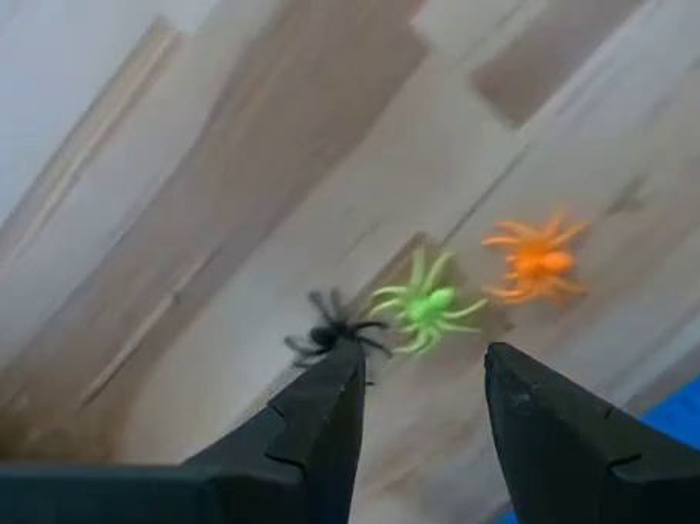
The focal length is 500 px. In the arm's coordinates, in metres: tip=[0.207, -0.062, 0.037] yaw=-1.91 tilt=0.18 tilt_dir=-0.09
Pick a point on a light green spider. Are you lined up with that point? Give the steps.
Light green spider: at (421, 301)
Where the gripper would land: (425, 315)
Offset right in the picture ≈ -0.001 m
Offset up in the picture ≈ 0.004 m
Picture right, in the arm's axes = (cos(yaw), sin(yaw)) = (cos(-1.91), sin(-1.91)) = (-0.333, -0.943)
Picture up, in the arm's axes = (-sin(yaw), cos(yaw)) = (0.943, -0.333)
Move = offset right · picture right + offset up · picture up = -0.001 · (-0.333, -0.943) + 0.004 · (0.943, -0.333) = (0.004, 0.000) m
Goal = tip + move = (0.207, -0.062) + (0.004, 0.000) = (0.211, -0.062) m
Length of the move = √(0.004² + 0.000²) = 0.004 m
Lined up (within 0.02 m)? 0.004 < 0.02, so yes
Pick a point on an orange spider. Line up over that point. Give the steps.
Orange spider: at (541, 261)
Where the gripper would land: (425, 315)
Offset right in the picture ≈ 0.034 m
Offset up in the picture ≈ 0.017 m
Picture right, in the arm's axes = (cos(yaw), sin(yaw)) = (cos(-1.91), sin(-1.91)) = (-0.333, -0.943)
Picture up, in the arm's axes = (-sin(yaw), cos(yaw)) = (0.943, -0.333)
Move = offset right · picture right + offset up · picture up = 0.034 · (-0.333, -0.943) + 0.017 · (0.943, -0.333) = (0.005, -0.038) m
Goal = tip + move = (0.207, -0.062) + (0.005, -0.038) = (0.212, -0.100) m
Length of the move = √(0.005² + (-0.038)²) = 0.038 m
Lined up before the move (within 0.02 m)? 0.038 ≥ 0.02, so no
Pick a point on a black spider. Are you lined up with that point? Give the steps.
Black spider: at (336, 329)
Where the gripper would land: (425, 315)
Offset right in the picture ≈ -0.029 m
Offset up in the picture ≈ -0.006 m
Picture right, in the arm's axes = (cos(yaw), sin(yaw)) = (cos(-1.91), sin(-1.91)) = (-0.333, -0.943)
Picture up, in the arm's axes = (-sin(yaw), cos(yaw)) = (0.943, -0.333)
Move = offset right · picture right + offset up · picture up = -0.029 · (-0.333, -0.943) + (-0.006) · (0.943, -0.333) = (0.004, 0.029) m
Goal = tip + move = (0.207, -0.062) + (0.004, 0.029) = (0.211, -0.033) m
Length of the move = √(0.004² + 0.029²) = 0.029 m
Lined up (within 0.02 m)? 0.029 ≥ 0.02, so no
